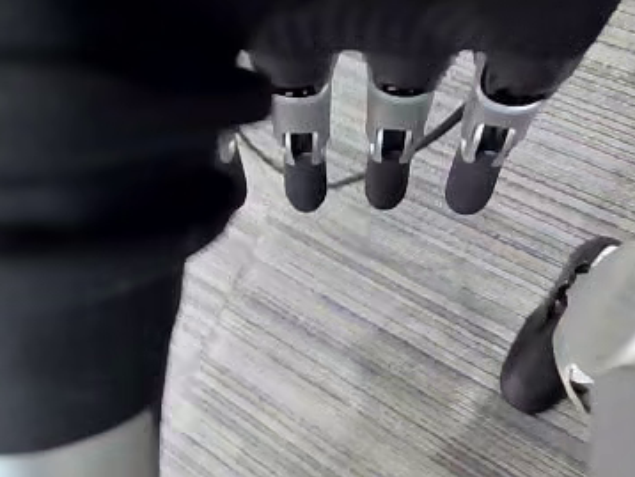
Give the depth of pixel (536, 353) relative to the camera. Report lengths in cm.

51.3 centimeters

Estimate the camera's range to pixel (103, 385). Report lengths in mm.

62 millimeters

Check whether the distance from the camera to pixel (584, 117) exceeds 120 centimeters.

no

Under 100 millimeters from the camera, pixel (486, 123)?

no

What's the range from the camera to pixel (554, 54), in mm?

93 millimeters

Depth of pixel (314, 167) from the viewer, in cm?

18.7 centimeters

